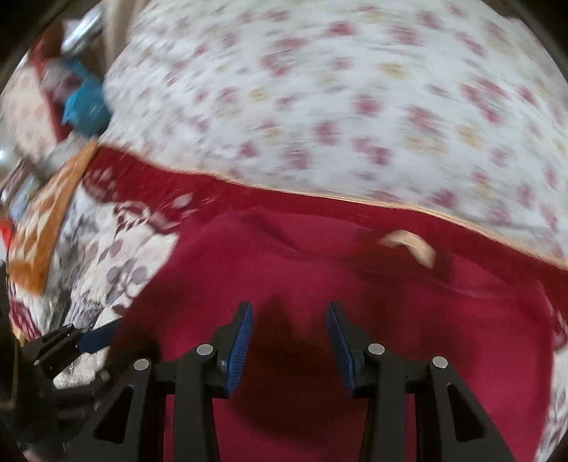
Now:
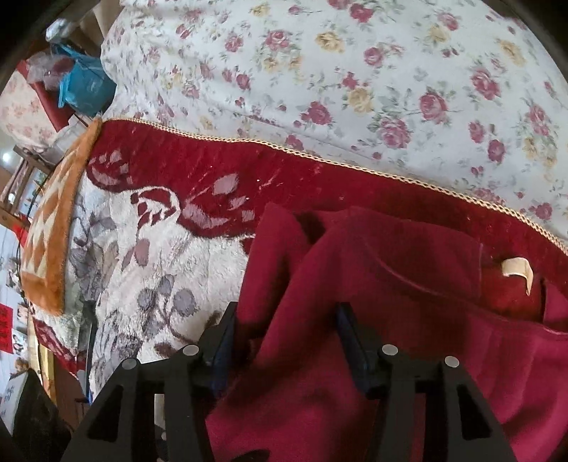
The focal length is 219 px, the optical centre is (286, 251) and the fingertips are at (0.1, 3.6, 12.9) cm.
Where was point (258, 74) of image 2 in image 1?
[214, 121]
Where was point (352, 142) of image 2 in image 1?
[270, 169]
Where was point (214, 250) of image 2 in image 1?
[168, 241]
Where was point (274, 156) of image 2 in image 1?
[219, 184]
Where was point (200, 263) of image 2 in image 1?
[156, 249]
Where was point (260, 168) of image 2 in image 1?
[208, 191]
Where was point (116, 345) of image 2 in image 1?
[83, 312]
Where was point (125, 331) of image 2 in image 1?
[92, 298]
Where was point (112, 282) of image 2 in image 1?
[88, 272]
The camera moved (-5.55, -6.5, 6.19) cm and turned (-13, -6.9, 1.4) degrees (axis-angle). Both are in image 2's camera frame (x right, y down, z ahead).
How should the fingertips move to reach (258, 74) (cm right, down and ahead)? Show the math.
Match in image 1: (214, 121)
Lens distortion: too large to triangulate
Estimated depth: about 17.7 cm
Right of the camera: about -3.0 cm
Down from the camera: about -19.1 cm
Offset = (right, down, depth) - fingertips = (-3.0, -19.1, 17.7) - (0.1, 3.6, 12.9) = (-3.1, -22.7, 4.8) cm
Between the fingers? no
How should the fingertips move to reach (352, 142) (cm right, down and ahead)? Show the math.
Match in image 1: (270, 169)
Lens distortion: too large to triangulate
Estimated depth: about 19.0 cm
Right of the camera: about 6.5 cm
Down from the camera: about -10.8 cm
Offset = (right, down, depth) - fingertips = (6.5, -10.8, 19.0) - (0.1, 3.6, 12.9) = (6.4, -14.4, 6.1) cm
Between the fingers? no
